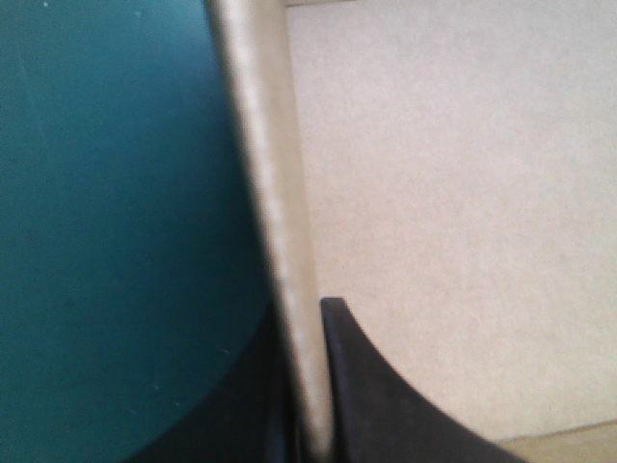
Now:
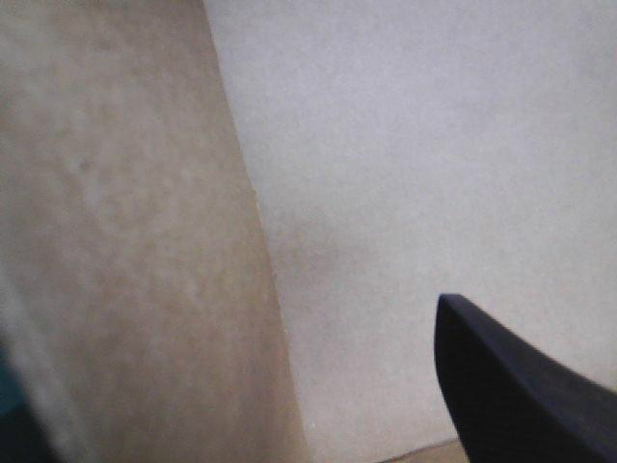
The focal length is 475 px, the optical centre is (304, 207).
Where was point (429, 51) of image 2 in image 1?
[501, 65]
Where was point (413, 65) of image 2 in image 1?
[485, 77]
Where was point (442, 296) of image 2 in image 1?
on the gripper
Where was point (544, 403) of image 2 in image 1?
on the gripper
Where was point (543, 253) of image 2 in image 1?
out of view
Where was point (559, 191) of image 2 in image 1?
out of view
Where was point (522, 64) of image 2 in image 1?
[588, 77]
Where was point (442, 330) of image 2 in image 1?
on the gripper
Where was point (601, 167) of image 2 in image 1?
out of view
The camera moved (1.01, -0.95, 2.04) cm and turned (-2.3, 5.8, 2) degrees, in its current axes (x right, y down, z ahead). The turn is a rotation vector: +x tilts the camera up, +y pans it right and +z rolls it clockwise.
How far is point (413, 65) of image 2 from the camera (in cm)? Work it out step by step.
In image 1: (485, 77)
Lens distortion: small
Without the rotation = (485, 77) rotated by (2.3, -5.8, -2) degrees = (429, 55)
Parallax in x = 429 - 413 = 16 px
Pixels from centre = 429 - 304 = 125 px
Depth = (focal length * move right - pixels from centre * move ahead) / parallax = (475 * 1.01 - 125 * 2.04) / 16 = (479.75 - 255) / 16 = 224.75 / 16 = 14.0 cm
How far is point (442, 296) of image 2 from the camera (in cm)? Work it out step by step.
In image 1: it moves with the camera, so can't triangulate
Depth: about 11.6 cm
